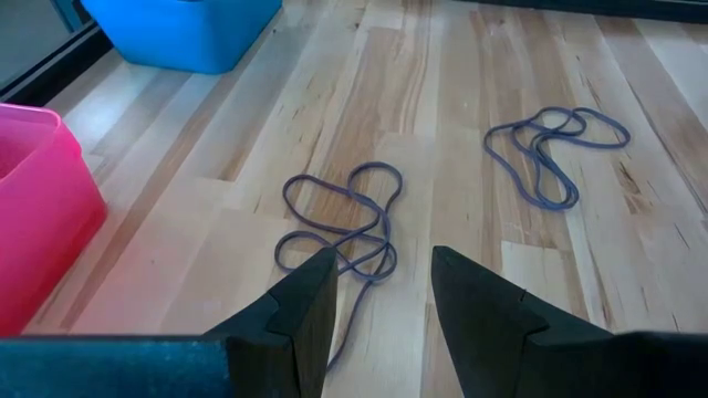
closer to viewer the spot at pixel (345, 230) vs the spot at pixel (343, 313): The spot at pixel (343, 313)
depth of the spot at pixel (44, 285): 18.8 centimetres
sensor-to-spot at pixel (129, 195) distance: 23.7 centimetres
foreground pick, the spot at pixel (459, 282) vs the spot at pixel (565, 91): The spot at pixel (459, 282)
